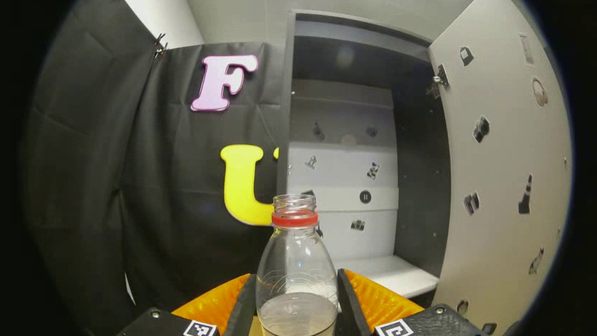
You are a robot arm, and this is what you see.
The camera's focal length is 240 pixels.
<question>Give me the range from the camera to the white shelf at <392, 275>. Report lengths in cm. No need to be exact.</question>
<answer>Its depth is about 46 cm.</answer>
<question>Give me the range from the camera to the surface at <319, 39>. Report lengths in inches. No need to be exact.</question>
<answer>I'd estimate 17 in.</answer>
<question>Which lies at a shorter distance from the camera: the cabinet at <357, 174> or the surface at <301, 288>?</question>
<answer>Going with the surface at <301, 288>.</answer>
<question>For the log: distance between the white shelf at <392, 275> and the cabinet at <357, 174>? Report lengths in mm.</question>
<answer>About 336 mm.</answer>
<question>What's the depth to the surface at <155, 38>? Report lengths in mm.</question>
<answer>About 970 mm.</answer>
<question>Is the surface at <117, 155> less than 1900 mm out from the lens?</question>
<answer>Yes</answer>
